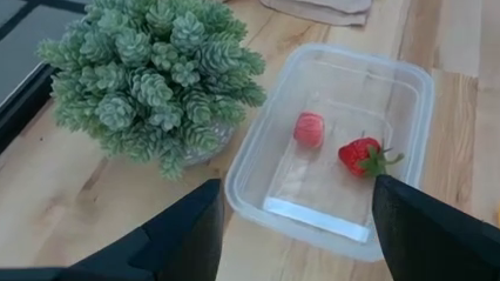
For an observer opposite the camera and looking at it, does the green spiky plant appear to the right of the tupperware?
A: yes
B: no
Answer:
A
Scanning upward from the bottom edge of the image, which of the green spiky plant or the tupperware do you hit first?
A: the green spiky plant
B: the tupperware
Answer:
B
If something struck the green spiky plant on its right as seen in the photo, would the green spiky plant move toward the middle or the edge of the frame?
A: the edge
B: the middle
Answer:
A
